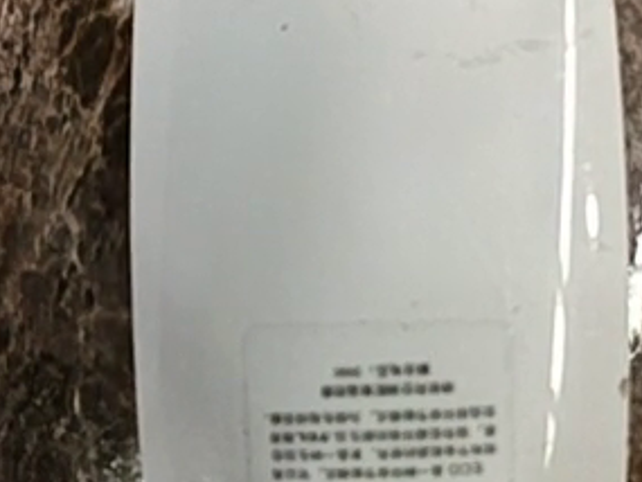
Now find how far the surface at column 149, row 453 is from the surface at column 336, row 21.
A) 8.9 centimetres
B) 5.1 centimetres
B
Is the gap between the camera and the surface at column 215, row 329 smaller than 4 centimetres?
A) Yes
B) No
B
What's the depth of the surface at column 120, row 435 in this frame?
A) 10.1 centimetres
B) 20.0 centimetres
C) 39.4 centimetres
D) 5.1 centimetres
A
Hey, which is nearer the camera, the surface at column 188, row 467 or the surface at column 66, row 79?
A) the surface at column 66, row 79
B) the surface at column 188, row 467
B
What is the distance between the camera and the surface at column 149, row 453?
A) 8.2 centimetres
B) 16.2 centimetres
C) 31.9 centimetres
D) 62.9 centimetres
A
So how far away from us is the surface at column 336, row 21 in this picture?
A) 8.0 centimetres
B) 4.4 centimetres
A
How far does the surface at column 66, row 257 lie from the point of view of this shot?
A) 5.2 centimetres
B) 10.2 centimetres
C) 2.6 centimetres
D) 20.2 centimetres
B
